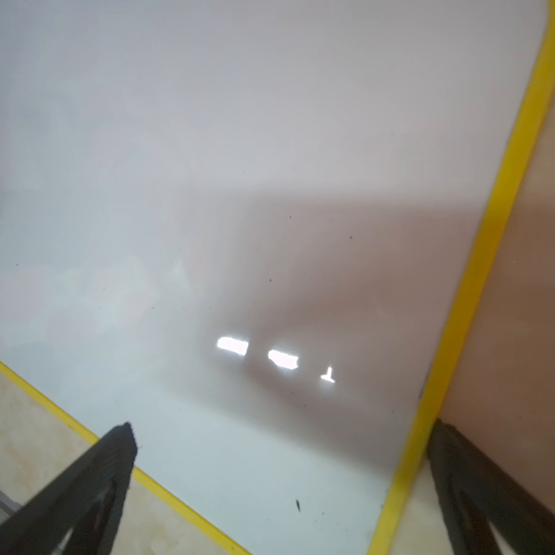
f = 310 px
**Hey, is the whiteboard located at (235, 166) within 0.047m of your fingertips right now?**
No.

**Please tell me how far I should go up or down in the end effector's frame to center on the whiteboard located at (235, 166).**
Up: 0.068m.

